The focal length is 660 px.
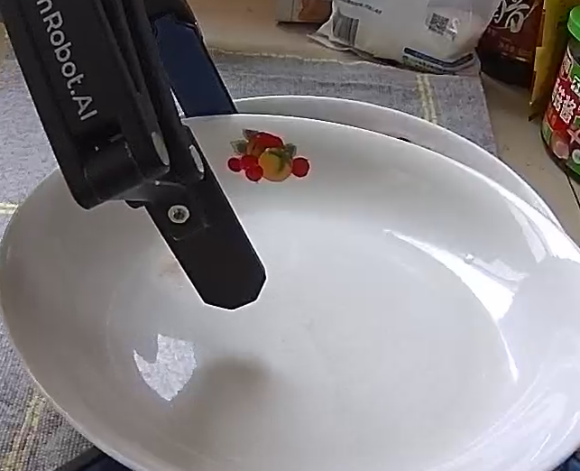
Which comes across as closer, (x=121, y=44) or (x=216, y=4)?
(x=121, y=44)

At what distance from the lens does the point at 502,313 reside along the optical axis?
0.170 metres

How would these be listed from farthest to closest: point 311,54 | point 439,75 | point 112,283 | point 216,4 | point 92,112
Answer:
point 216,4
point 311,54
point 439,75
point 112,283
point 92,112

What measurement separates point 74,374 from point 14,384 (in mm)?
99

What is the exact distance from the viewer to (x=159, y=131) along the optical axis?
132 mm

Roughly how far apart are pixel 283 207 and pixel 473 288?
67mm

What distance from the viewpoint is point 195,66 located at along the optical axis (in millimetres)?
241

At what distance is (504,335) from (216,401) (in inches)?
2.92

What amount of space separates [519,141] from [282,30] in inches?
6.93

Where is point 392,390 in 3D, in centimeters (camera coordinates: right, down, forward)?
(2.4, 3.6, 15.4)

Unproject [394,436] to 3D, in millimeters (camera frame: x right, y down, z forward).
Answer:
(23, 44, 143)

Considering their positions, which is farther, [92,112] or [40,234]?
[40,234]

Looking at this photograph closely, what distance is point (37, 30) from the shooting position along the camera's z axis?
0.394 feet

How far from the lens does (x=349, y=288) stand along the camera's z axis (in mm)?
184

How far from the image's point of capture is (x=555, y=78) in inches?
14.12

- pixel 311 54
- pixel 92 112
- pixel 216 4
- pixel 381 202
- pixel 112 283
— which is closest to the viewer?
pixel 92 112

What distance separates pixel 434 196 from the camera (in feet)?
0.662

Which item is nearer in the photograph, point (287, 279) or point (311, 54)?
point (287, 279)

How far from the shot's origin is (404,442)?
142 mm

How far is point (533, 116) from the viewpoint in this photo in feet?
1.239

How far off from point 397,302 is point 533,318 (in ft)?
0.120

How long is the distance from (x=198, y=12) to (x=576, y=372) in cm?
38.4

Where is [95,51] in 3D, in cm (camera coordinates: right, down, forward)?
(-3.7, -3.5, 12.0)
